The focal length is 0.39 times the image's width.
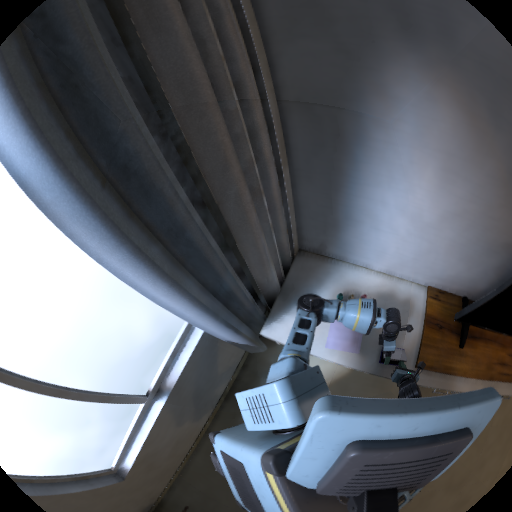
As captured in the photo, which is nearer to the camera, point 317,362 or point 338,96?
point 338,96

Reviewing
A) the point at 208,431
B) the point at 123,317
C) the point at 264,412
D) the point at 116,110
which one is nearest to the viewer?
the point at 116,110

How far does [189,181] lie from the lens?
50.4cm

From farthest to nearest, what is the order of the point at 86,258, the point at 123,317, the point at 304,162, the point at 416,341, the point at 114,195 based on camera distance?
the point at 416,341 → the point at 304,162 → the point at 123,317 → the point at 86,258 → the point at 114,195

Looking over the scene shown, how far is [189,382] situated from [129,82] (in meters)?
1.068

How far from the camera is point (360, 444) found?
129 millimetres

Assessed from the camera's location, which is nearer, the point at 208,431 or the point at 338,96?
the point at 338,96

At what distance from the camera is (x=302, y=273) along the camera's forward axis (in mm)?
996

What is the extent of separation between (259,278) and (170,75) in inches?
29.84

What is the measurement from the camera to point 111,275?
43.4cm

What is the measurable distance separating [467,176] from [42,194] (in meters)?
0.927

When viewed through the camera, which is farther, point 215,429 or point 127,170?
point 215,429

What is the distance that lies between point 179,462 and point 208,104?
6.278 ft

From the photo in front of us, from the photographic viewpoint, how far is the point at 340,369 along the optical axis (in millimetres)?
1126

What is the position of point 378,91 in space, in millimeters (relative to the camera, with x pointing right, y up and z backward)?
(299, 401, -302)

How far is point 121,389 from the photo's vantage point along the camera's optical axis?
0.492 metres

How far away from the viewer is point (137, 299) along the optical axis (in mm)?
529

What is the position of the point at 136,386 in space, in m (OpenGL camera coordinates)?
(-0.463, -0.505, -0.559)

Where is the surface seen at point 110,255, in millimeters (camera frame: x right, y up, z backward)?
(-243, 1, -273)

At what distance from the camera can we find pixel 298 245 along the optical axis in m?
1.056

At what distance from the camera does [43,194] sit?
15.0cm

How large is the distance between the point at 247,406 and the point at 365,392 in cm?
114.7

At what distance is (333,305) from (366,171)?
0.457 meters
